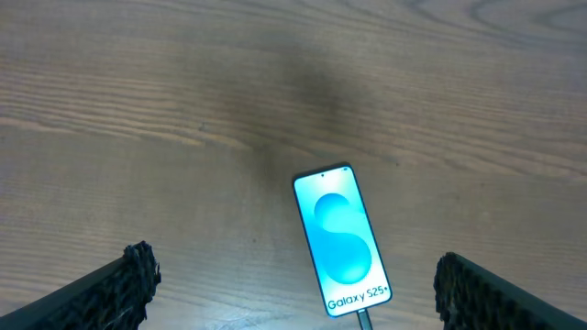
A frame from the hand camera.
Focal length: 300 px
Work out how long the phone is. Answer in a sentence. It measures roughly 16.1 centimeters.
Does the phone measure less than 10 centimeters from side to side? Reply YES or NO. YES
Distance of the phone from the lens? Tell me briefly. Estimated at 32.2 centimeters.
